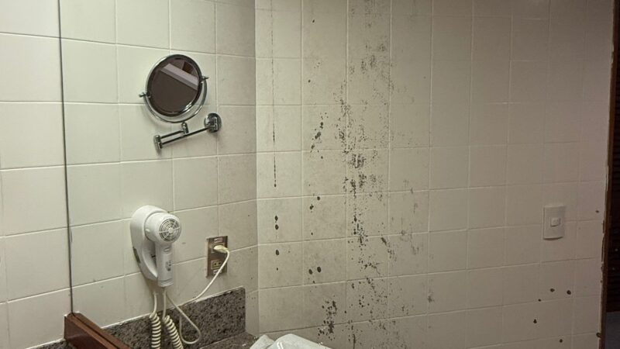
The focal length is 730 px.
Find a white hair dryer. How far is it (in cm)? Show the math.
Location: (154, 242)
Endpoints: (150, 205), (160, 286)
Size in pixels = sqrt((160 - 150)**2 + (286 - 205)**2) = 82 px
Physical size ~ 20.7 cm
Distance from the camera = focal length * physical size / size in pixels = 730 * 20.7 / 82 = 184.3 cm
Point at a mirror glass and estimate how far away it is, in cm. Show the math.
Location: (173, 87)
Endpoints: (165, 119), (183, 55)
Size in pixels = sqrt((183 - 165)**2 + (119 - 55)**2) = 66 px
Physical size ~ 17.3 cm
Distance from the camera = focal length * physical size / size in pixels = 730 * 17.3 / 66 = 191.3 cm
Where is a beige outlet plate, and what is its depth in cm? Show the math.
Location: (215, 255)
Endpoints: (212, 275), (218, 236)
Size in pixels = sqrt((218 - 212)**2 + (275 - 236)**2) = 39 px
Physical size ~ 11.0 cm
Distance from the camera = focal length * physical size / size in pixels = 730 * 11.0 / 39 = 205.9 cm
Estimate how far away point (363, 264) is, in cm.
226.6
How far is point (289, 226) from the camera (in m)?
2.245
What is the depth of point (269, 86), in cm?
218.6
